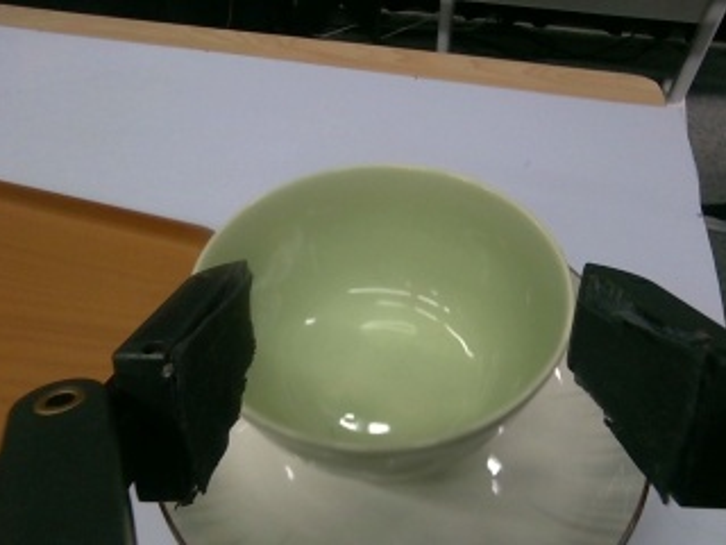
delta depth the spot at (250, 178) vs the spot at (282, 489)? 144 mm
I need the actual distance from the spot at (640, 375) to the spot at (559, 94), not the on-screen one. 398 mm
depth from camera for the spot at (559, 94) 419 mm
